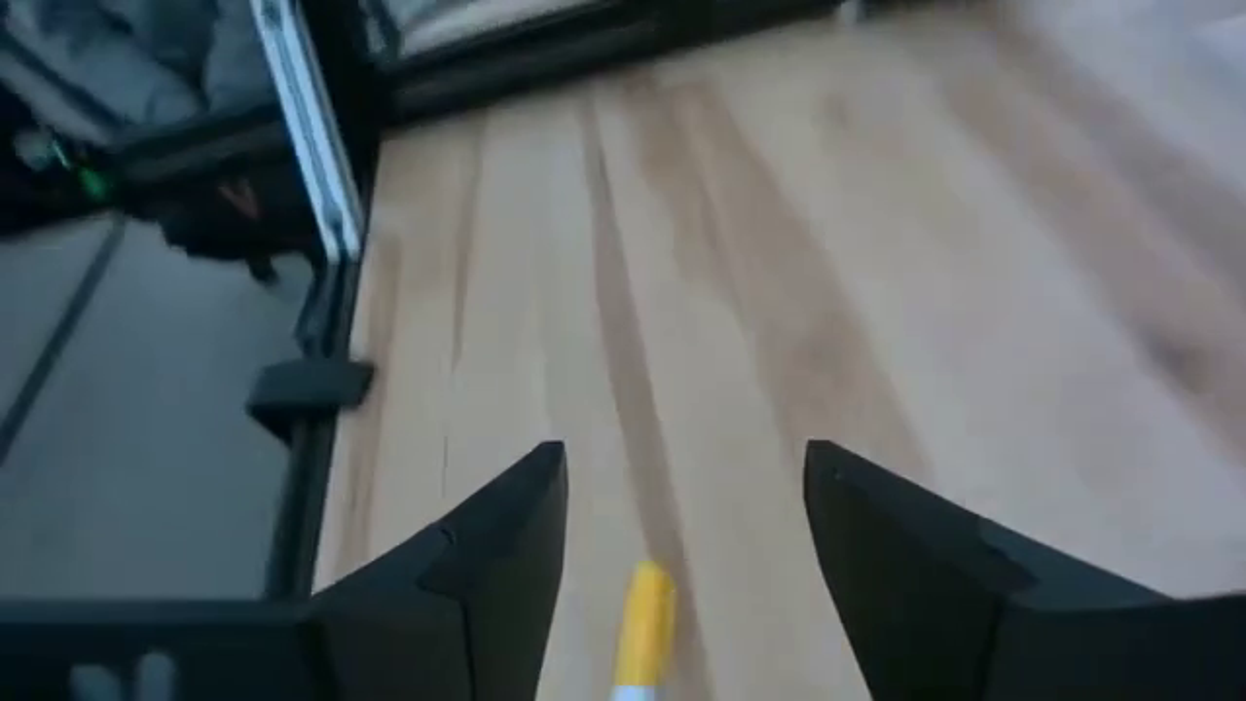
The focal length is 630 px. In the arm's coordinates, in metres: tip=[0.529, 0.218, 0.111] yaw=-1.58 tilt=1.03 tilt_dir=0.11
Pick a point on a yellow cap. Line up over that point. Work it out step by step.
Yellow cap: pixel (647, 635)
Where the gripper would land: (728, 632)
Error right in the picture ≈ -0.025 m
Error up in the picture ≈ -0.002 m
Picture right, in the arm's axes = (cos(yaw), sin(yaw)) = (cos(-1.58), sin(-1.58)) = (-0.009, -1.000)
Picture up, in the arm's axes = (-sin(yaw), cos(yaw)) = (1.000, -0.009)
Move = error right × picture right + error up × picture up = -0.025 × (-0.009, -1.000) + (-0.002) × (1.000, -0.009) = (-0.002, 0.025) m
New position = tip + move = (0.529, 0.218) + (-0.002, 0.025) = (0.527, 0.243) m
Distance to move = √((-0.002)² + 0.025²) = 0.025 m
Lined up already (within 0.02 m)? 0.025 ≥ 0.02, so no
